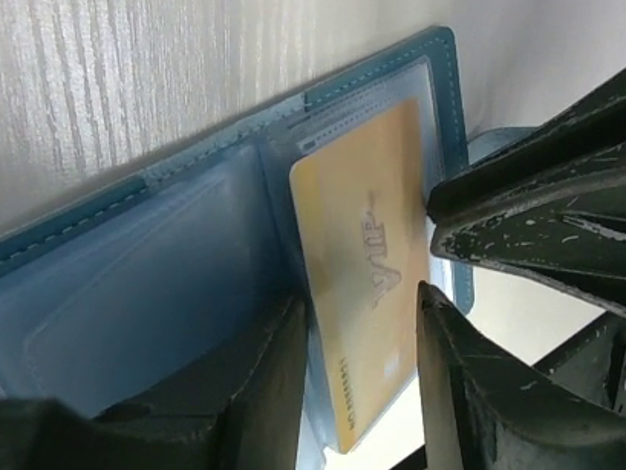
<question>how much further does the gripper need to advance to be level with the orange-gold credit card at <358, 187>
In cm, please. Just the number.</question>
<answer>2.0</answer>
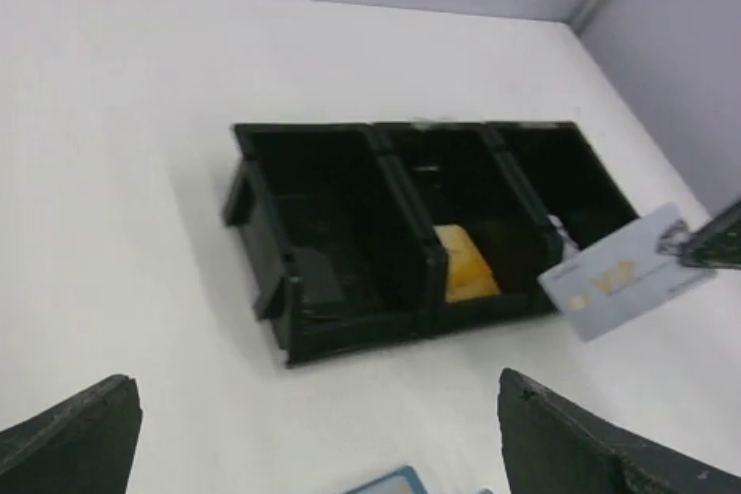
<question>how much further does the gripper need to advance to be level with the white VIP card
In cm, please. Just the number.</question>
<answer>18.3</answer>
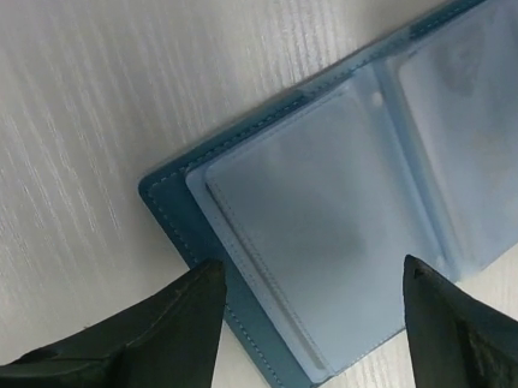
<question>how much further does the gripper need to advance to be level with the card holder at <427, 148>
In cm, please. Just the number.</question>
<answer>4.1</answer>
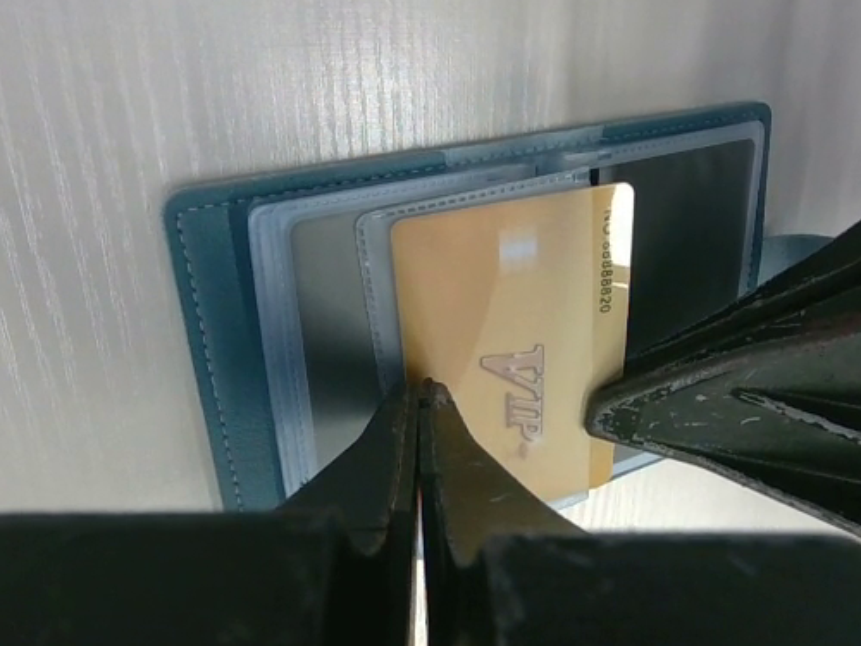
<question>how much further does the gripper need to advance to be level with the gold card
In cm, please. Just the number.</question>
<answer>2.2</answer>
